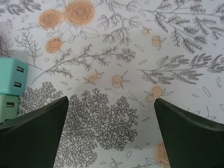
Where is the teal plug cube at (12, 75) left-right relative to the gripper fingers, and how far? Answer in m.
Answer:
left 0.106
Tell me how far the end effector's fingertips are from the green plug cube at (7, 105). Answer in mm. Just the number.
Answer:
112
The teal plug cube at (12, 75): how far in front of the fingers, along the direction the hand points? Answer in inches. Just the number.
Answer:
0.7
